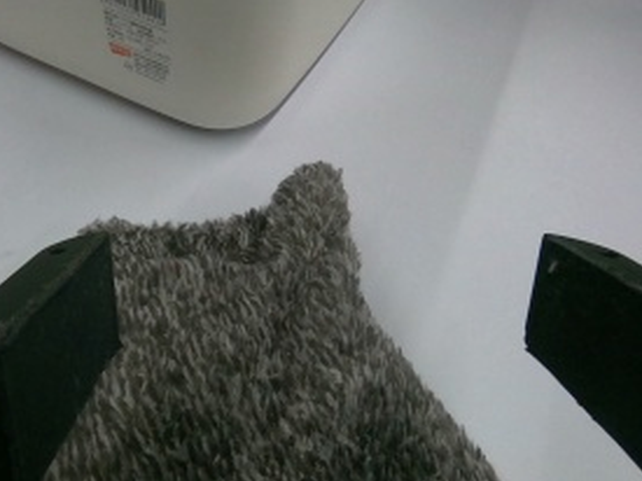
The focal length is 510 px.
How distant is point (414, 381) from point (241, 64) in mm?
123

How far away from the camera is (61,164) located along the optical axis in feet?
0.640

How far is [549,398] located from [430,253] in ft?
0.211

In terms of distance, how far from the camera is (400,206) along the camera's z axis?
0.217 m

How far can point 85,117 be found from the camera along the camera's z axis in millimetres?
212

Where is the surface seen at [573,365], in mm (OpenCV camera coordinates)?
(44, 22, 93)

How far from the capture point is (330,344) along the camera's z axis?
0.124 m

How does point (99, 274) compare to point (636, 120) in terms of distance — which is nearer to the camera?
point (99, 274)

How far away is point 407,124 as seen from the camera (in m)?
0.248

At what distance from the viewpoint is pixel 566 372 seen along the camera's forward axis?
0.095 metres

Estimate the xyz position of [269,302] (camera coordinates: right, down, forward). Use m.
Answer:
(-0.013, 0.016, 0.128)

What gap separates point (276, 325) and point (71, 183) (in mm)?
118

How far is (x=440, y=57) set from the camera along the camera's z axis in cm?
28.6

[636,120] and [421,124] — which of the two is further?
[636,120]

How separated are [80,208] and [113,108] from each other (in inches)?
2.25

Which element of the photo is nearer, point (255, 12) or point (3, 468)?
point (3, 468)

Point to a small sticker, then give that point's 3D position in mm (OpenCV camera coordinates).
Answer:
(138, 26), at (-66, -77, 175)

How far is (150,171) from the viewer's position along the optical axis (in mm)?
202

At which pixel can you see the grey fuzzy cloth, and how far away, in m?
[248, 342], 0.119 m
